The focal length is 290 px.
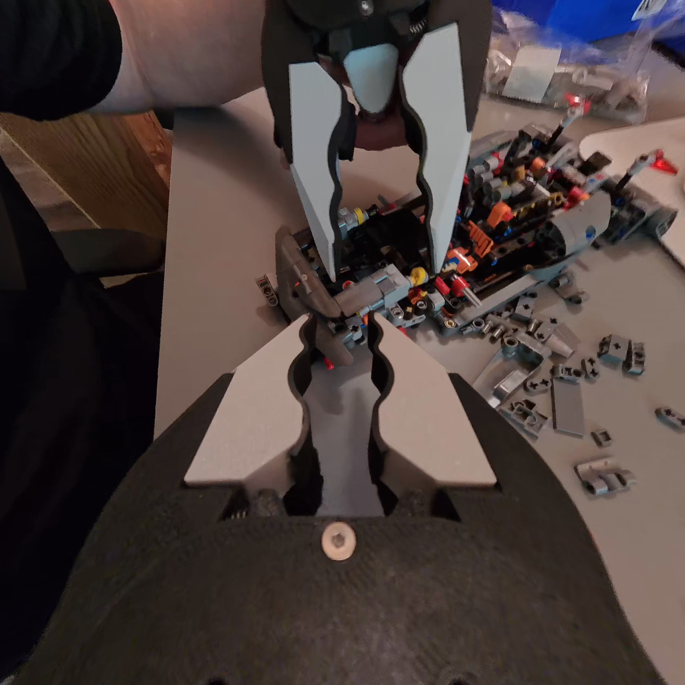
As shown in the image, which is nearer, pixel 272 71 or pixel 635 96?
pixel 272 71

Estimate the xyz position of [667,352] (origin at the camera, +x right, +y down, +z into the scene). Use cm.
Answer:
(21.1, 0.6, 18.7)

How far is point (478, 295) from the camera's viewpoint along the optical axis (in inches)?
8.23

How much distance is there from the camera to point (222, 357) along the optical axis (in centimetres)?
19.8

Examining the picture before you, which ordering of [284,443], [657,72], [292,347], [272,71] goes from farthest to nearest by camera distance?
[657,72] → [272,71] → [292,347] → [284,443]

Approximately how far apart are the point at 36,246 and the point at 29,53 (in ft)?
0.490

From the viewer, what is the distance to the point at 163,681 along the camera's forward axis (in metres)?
0.036

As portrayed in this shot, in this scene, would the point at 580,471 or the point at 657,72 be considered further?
the point at 657,72

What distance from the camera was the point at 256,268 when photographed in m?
0.230

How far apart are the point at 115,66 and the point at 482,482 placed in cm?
42.2

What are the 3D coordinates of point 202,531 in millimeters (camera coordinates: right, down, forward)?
(-24, 33, 50)

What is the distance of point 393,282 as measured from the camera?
0.160 meters

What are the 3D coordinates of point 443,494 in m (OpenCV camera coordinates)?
(0.022, 0.033, 0.062)

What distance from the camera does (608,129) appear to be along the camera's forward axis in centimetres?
28.9

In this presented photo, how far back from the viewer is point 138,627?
0.040m

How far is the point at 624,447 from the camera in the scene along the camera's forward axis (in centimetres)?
16.4

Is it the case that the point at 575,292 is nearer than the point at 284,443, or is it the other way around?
the point at 284,443

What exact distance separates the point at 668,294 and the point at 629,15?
40.7cm

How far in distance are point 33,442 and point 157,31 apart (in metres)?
0.344

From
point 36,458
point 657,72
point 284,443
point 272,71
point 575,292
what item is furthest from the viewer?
point 657,72

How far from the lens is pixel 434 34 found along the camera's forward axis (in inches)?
4.85

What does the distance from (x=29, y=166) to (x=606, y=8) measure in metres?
2.412

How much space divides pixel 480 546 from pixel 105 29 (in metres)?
0.424
